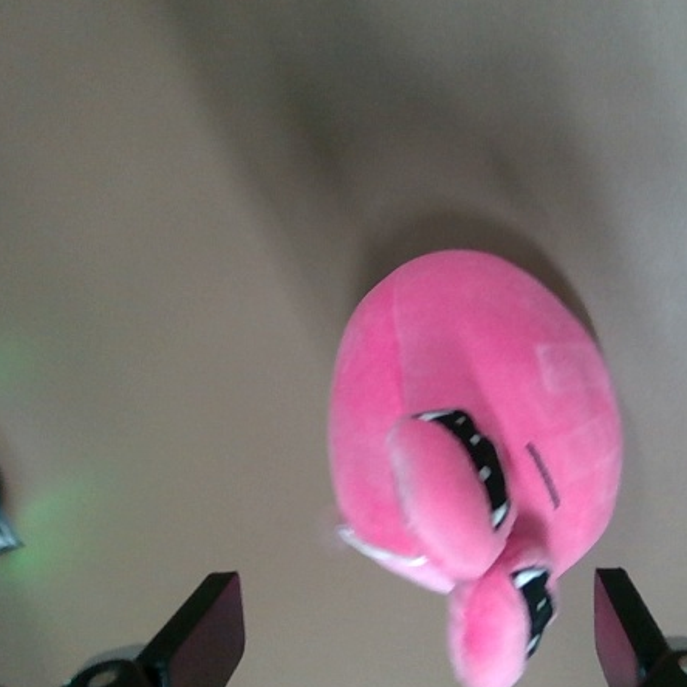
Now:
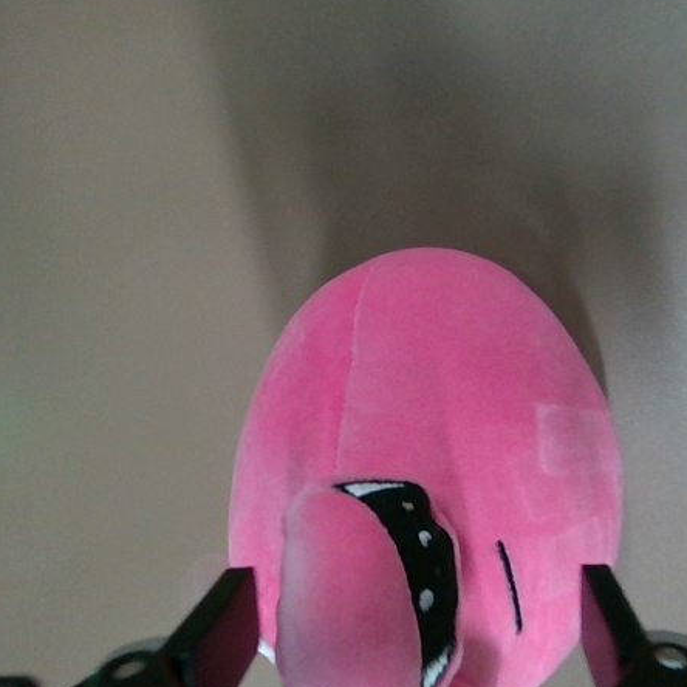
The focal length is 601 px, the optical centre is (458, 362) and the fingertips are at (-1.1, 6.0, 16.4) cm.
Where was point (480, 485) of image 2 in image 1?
[506, 408]
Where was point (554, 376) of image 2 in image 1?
[545, 324]
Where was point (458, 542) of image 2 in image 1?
[498, 446]
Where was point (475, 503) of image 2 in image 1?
[505, 420]
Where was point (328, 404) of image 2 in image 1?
[391, 377]
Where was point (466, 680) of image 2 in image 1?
[526, 536]
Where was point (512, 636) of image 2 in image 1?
[553, 509]
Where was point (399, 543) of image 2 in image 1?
[460, 441]
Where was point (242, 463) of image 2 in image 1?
[335, 435]
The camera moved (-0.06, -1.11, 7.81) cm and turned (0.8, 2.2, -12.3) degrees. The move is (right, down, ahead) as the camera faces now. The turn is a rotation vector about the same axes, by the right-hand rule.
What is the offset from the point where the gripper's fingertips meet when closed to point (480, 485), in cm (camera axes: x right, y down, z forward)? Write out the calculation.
Same point in image 1: (506, 408)
Lens distortion: small
Corrected for the turn = (506, 408) rotated by (-0.8, -2.2, 12.3) degrees = (471, 423)
Shift in y = 423 - 485 = -62 px
Pixels from centre = 423 - 362 = 61 px
Depth = (focal length * move down - pixels from centre * move ahead) / shift = (601 * (-1.11) - 61 * 7.81) / (-62) = (-667.11 - 476.41) / (-62) = -1143.52 / (-62) = 18.4 cm
Right of the camera = (x - centre x) * depth / focal length = (480 - 458) * 18.4 / 601 = 0.7 cm
Down from the camera = (y - centre y) * depth / focal length = (485 - 362) * 18.4 / 601 = 3.8 cm
Offset = (right, down, depth) - fingertips = (0.7, 3.8, 18.4) - (-1.1, 6.0, 16.4) = (1.8, -2.2, 2.0) cm
Would the fingertips close on that exact spot? no
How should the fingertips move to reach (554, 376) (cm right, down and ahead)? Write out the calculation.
Same point in image 1: (545, 324)
Lens distortion: small
Corrected for the turn = (545, 324) rotated by (-0.8, -2.2, 12.3) degrees = (527, 349)
Shift in x = 527 - 554 = -27 px
Pixels from centre = 527 - 458 = 69 px
Depth = (focal length * move right - pixels from centre * move ahead) / shift = (601 * (-0.06) - 69 * 7.81) / (-27) = (-36.06 - 538.89) / (-27) = -574.95 / (-27) = 21.3 cm
Right of the camera = (x - centre x) * depth / focal length = (554 - 458) * 21.3 / 601 = 3.4 cm
Down from the camera = (y - centre y) * depth / focal length = (376 - 362) * 21.3 / 601 = 0.5 cm
Offset = (right, down, depth) - fingertips = (3.4, 0.5, 21.3) - (-1.1, 6.0, 16.4) = (4.5, -5.5, 4.9) cm
Would the fingertips close on that exact spot? no
